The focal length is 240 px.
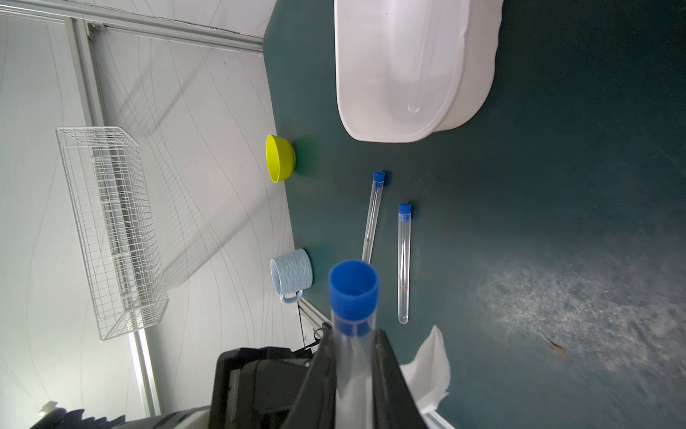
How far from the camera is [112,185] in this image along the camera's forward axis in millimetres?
537

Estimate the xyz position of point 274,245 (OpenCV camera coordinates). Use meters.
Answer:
(-0.229, 0.101, 0.727)

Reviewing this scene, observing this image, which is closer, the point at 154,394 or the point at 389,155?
the point at 389,155

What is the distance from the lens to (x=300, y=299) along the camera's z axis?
0.674 m

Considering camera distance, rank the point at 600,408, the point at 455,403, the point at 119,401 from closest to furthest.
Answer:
the point at 600,408
the point at 455,403
the point at 119,401

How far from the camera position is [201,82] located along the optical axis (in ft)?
2.109

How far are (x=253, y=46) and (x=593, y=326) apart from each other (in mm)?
867

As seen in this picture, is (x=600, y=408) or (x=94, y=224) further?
(x=94, y=224)

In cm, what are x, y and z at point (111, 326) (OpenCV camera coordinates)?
(-52.6, 24.1, 52.8)

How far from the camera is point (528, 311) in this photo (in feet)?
0.666

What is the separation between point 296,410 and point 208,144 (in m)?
0.725

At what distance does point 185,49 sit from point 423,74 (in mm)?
682

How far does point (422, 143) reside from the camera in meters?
0.274

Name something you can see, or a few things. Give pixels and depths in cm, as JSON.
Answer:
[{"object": "white tub", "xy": [472, 92], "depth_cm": 17.9}]

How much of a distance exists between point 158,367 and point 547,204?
0.830 m

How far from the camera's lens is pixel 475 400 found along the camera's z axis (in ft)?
0.855

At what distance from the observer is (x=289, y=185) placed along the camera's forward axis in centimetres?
67.5

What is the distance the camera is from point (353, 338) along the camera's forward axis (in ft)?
0.250
